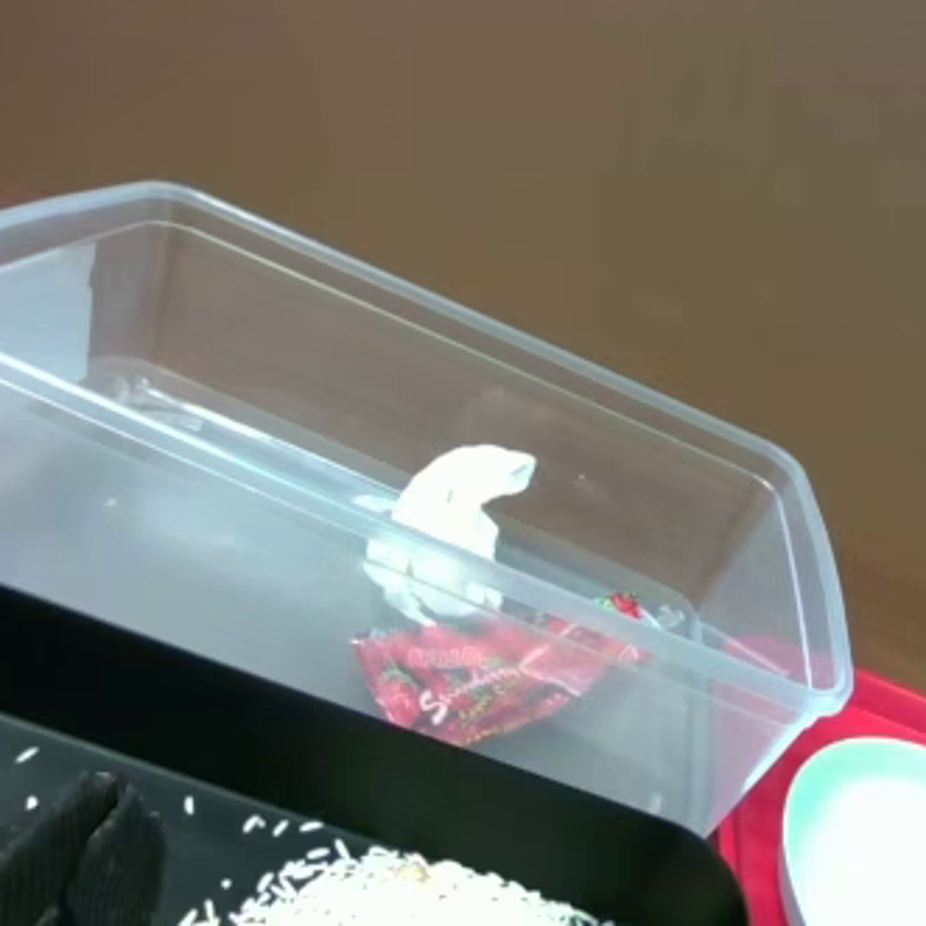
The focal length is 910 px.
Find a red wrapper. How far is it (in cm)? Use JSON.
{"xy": [465, 684], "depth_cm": 27.6}
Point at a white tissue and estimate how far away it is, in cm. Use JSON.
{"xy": [471, 474], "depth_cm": 37.8}
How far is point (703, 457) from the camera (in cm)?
41.4
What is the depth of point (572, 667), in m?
0.268
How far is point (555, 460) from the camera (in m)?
0.426
